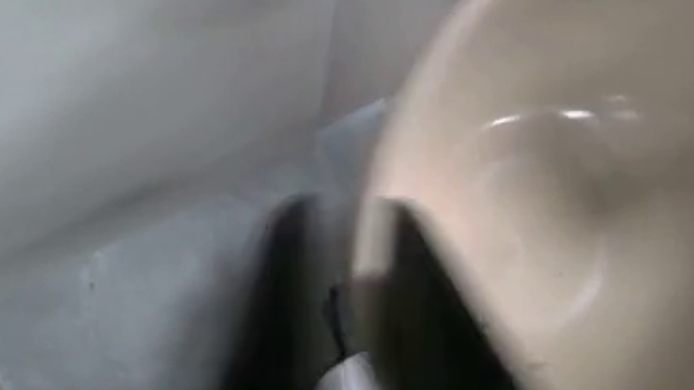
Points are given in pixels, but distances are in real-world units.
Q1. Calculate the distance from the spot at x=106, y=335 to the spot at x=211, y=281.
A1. 137 mm.

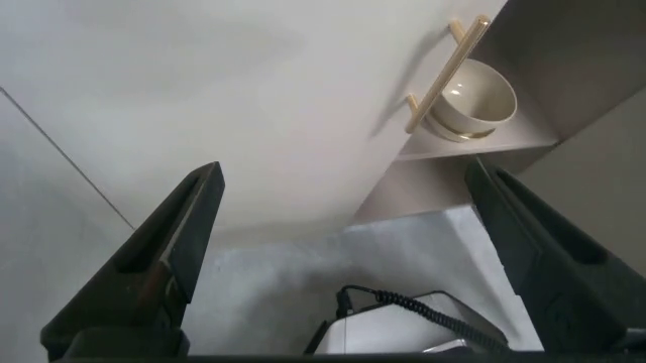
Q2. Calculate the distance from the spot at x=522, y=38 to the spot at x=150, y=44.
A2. 766 mm.

